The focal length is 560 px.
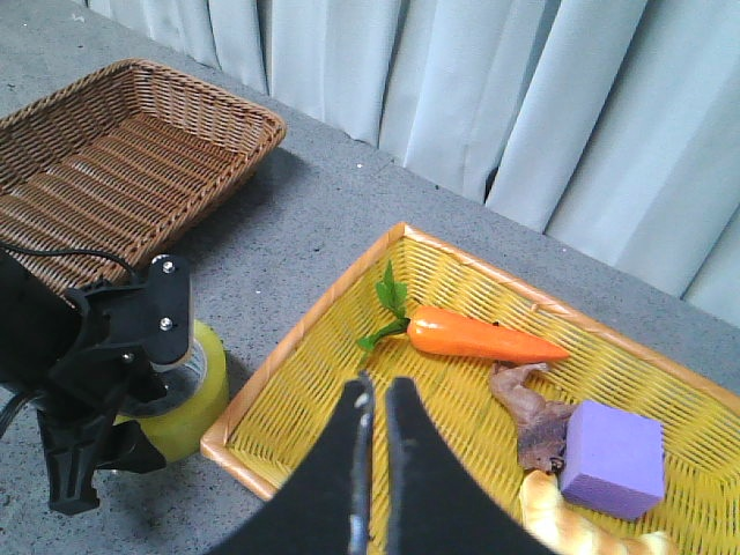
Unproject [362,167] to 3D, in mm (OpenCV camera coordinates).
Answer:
(-15, -124, 712)

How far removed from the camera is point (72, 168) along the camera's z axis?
0.622 m

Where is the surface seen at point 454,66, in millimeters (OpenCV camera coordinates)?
(81, -201, 574)

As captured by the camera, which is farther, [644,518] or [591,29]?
[591,29]

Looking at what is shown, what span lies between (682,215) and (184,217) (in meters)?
0.479

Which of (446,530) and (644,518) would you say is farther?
(644,518)

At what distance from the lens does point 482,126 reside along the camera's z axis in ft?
1.990

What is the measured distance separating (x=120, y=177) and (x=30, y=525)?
1.182 ft

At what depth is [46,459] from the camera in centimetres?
31.9

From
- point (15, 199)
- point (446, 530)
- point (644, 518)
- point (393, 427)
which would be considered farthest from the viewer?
point (15, 199)

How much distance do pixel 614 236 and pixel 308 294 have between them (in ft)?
1.118

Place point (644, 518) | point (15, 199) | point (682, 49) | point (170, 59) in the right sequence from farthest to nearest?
point (170, 59)
point (15, 199)
point (682, 49)
point (644, 518)

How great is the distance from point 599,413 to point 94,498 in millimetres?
347

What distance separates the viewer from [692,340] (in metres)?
0.585

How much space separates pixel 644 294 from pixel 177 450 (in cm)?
49.6

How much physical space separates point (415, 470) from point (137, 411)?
15.08 inches

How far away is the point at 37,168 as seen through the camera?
60.9cm

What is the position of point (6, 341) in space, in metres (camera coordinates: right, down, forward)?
(-0.176, 0.036, 0.273)

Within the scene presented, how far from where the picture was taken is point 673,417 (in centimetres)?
47.4

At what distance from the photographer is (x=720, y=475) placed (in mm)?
467

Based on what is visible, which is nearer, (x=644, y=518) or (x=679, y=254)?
(x=644, y=518)

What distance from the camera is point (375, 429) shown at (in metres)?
0.092

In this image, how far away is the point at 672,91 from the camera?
515mm
